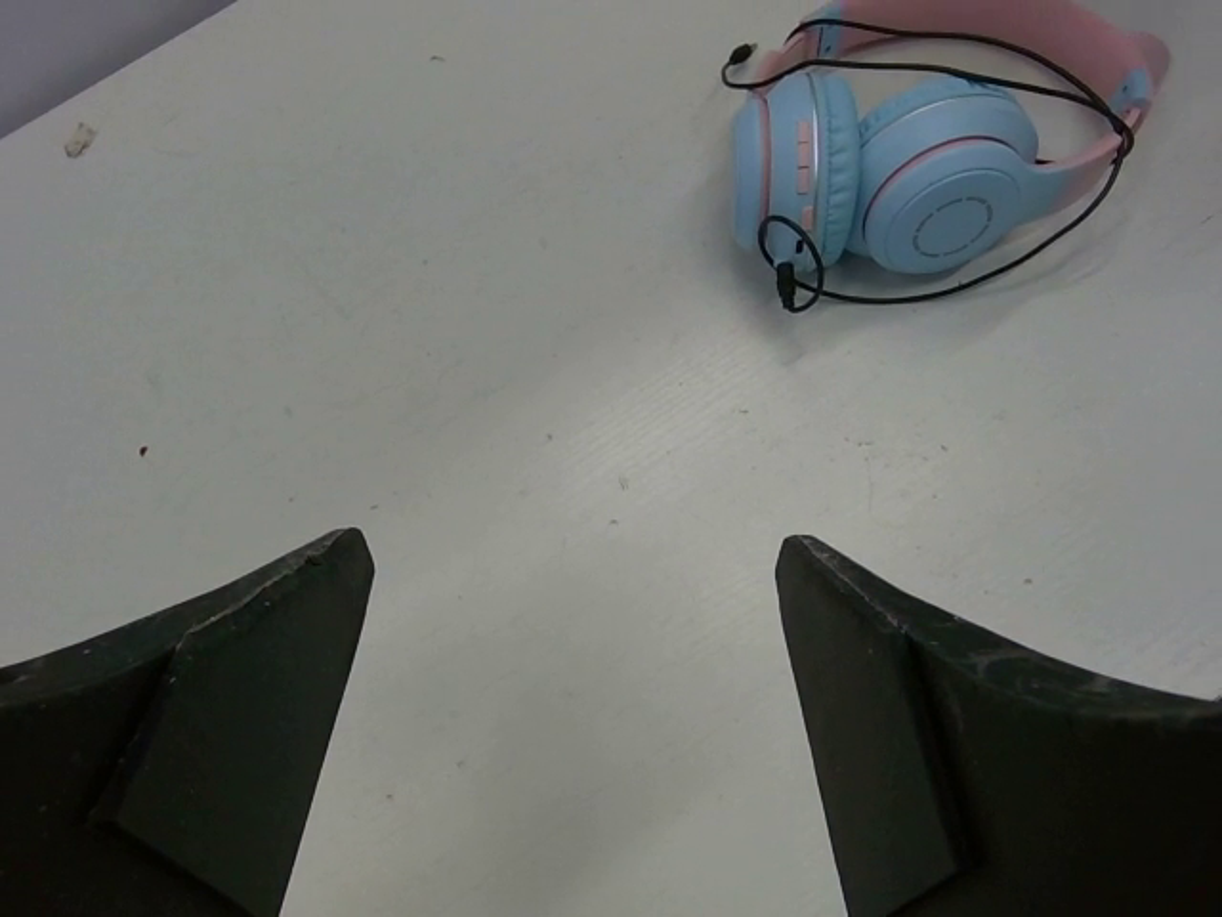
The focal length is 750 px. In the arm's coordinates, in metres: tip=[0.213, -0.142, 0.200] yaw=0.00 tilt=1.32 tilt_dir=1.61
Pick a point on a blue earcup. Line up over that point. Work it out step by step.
Blue earcup: at (948, 148)
Going straight down, the gripper lands at: (656, 687)
Error right in the image ≈ 0.132 m
Error up in the image ≈ 0.196 m
Image right, in the arm's axes = (cos(yaw), sin(yaw)) = (cos(0.00), sin(0.00)) = (1.000, 0.000)
Image up, in the arm's axes = (-sin(yaw), cos(yaw)) = (0.000, 1.000)
Move = error right × image right + error up × image up = 0.132 × (1.000, 0.000) + 0.196 × (0.000, 1.000) = (0.132, 0.196) m
Goal = tip + move = (0.213, -0.142) + (0.132, 0.196) = (0.345, 0.054) m
Distance to move = √(0.132² + 0.196²) = 0.236 m
Lined up already (within 0.02 m)? 0.236 ≥ 0.02, so no
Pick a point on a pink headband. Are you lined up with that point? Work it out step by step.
Pink headband: at (1121, 65)
Going straight down, the gripper lands at: (656, 687)
Error right in the image ≈ 0.238 m
Error up in the image ≈ 0.282 m
Image right, in the arm's axes = (cos(yaw), sin(yaw)) = (cos(0.00), sin(0.00)) = (1.000, 0.000)
Image up, in the arm's axes = (-sin(yaw), cos(yaw)) = (0.000, 1.000)
Move = error right × image right + error up × image up = 0.238 × (1.000, 0.000) + 0.282 × (0.000, 1.000) = (0.238, 0.282) m
Goal = tip + move = (0.213, -0.142) + (0.238, 0.282) = (0.451, 0.140) m
Distance to move = √(0.238² + 0.282²) = 0.369 m
Lined up (within 0.02 m)? 0.369 ≥ 0.02, so no
